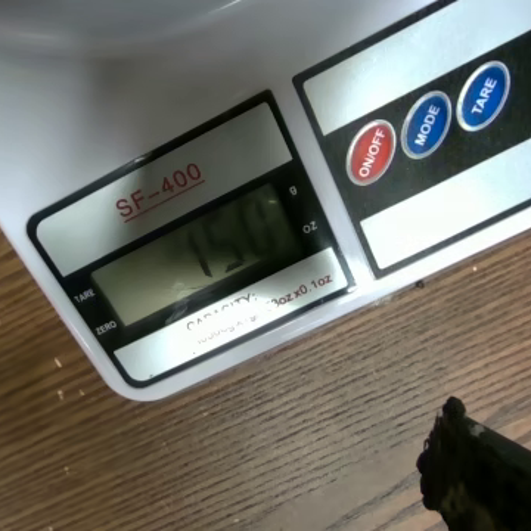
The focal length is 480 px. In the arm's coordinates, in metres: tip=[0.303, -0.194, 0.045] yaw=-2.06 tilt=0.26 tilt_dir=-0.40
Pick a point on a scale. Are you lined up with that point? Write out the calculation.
Scale: pixel (245, 160)
Spot straight below the gripper: (210, 363)
Error right in the image ≈ 0.008 m
Error up in the image ≈ 0.054 m
Image right, in the arm's axes = (cos(yaw), sin(yaw)) = (cos(-2.06), sin(-2.06)) = (-0.470, -0.883)
Image up, in the arm's axes = (-sin(yaw), cos(yaw)) = (0.883, -0.470)
Move = error right × image right + error up × image up = 0.008 × (-0.470, -0.883) + 0.054 × (0.883, -0.470) = (0.044, -0.032) m
Goal = tip + move = (0.303, -0.194) + (0.044, -0.032) = (0.347, -0.226) m
Length of the move = √(0.044² + (-0.032)²) = 0.054 m
Lined up (within 0.02 m)? 0.054 ≥ 0.02, so no
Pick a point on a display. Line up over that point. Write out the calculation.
Display: pixel (239, 238)
Spot straight below the gripper: (210, 363)
Error right in the image ≈ 0.008 m
Error up in the image ≈ 0.035 m
Image right, in the arm's axes = (cos(yaw), sin(yaw)) = (cos(-2.06), sin(-2.06)) = (-0.470, -0.883)
Image up, in the arm's axes = (-sin(yaw), cos(yaw)) = (0.883, -0.470)
Move = error right × image right + error up × image up = 0.008 × (-0.470, -0.883) + 0.035 × (0.883, -0.470) = (0.027, -0.024) m
Goal = tip + move = (0.303, -0.194) + (0.027, -0.024) = (0.330, -0.218) m
Length of the move = √(0.027² + (-0.024)²) = 0.036 m
Lined up to begin with (within 0.02 m)? 0.036 ≥ 0.02, so no
